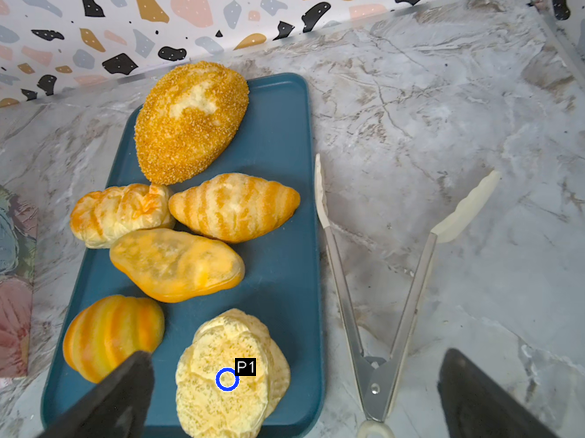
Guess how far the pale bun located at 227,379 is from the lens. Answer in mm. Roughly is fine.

211mm

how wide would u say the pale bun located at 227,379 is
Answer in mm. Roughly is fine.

79mm

